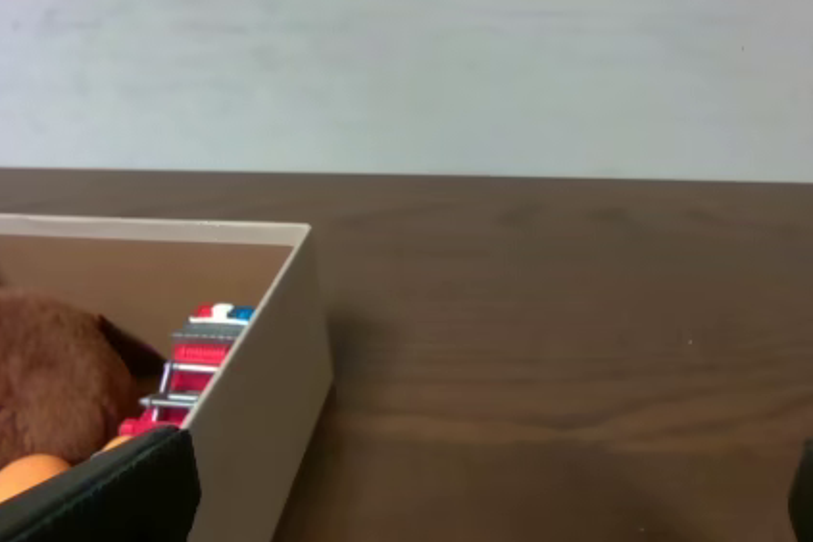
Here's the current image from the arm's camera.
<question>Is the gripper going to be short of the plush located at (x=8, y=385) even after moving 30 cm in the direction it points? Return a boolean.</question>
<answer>false</answer>
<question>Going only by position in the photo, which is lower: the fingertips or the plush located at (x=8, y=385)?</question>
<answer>In the photo, the fingertips appear lower than the plush located at (x=8, y=385).</answer>
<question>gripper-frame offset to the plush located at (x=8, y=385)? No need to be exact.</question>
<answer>Measured from the fingertips in the tool frame, the plush located at (x=8, y=385) lies 19 cm left, 8 cm down and 13 cm forward.</answer>
